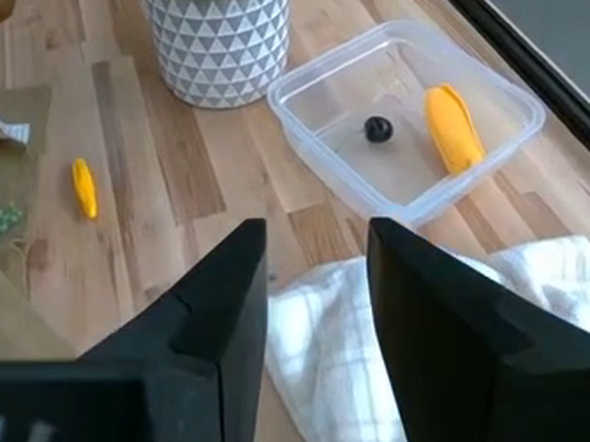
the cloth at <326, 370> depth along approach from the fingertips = 17.8 cm.
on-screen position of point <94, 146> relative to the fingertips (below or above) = Above.
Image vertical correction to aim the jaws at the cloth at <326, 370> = Down.
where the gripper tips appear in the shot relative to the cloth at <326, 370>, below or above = Above.
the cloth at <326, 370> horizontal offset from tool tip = Right: 2.3 cm.
